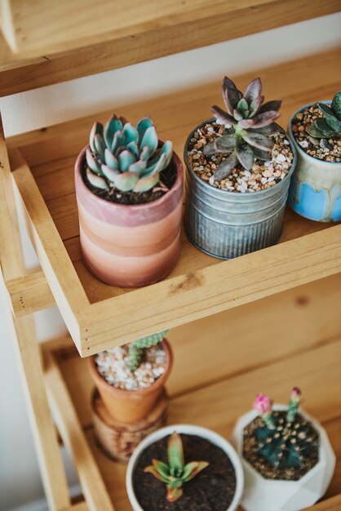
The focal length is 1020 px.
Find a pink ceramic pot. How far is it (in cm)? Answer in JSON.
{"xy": [130, 233], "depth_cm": 77.8}
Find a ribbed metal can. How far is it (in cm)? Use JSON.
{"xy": [232, 215], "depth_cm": 81.3}
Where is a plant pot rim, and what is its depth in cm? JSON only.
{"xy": [226, 192], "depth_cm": 79.7}
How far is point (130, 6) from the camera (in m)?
0.667
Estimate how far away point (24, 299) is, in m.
0.850
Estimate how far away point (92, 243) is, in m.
0.808
